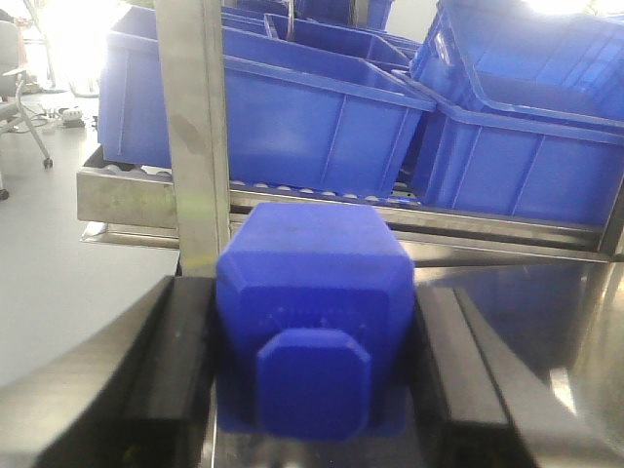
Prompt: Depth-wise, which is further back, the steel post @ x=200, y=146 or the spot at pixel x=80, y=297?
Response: the spot at pixel x=80, y=297

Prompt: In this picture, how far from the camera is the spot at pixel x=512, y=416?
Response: 7.3 cm

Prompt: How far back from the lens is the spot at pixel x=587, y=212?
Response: 76.9 cm

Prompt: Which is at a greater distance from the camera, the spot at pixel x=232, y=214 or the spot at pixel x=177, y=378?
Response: the spot at pixel x=232, y=214

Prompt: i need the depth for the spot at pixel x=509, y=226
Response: 73.4 cm

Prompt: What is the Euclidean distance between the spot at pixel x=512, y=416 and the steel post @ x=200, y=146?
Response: 51.8 cm

